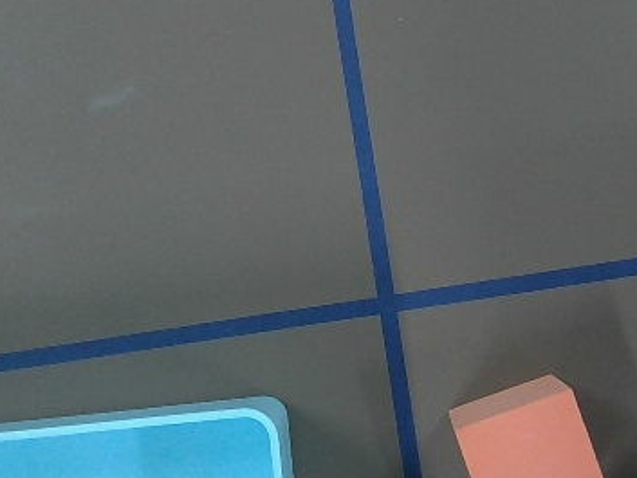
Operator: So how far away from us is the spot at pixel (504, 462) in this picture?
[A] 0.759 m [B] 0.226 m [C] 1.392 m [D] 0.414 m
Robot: [D]
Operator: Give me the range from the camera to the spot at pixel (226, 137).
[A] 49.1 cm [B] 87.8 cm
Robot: [A]
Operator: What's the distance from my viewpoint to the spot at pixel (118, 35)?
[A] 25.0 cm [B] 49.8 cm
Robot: [B]
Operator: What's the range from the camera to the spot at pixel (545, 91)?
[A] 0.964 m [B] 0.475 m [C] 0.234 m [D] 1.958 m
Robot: [B]
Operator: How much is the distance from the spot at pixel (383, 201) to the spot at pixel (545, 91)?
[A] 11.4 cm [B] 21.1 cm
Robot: [A]
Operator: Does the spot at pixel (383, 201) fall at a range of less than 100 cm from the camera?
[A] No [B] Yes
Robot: [B]
